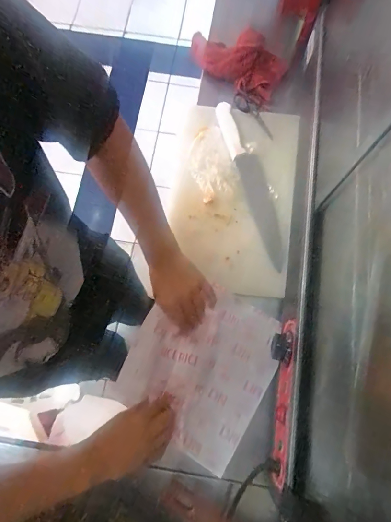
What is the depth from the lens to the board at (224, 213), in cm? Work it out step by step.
Edge pixels: (232, 109), (233, 293)
Real size across the line of sight ~ 36.6 cm
Apparent size = sqrt((233 - 232)**2 + (293 - 109)**2) = 184 px
Focal length ~ 330 px
Distance = focal length * real size / apparent size = 330 * 36.6 / 184 = 65.6 cm
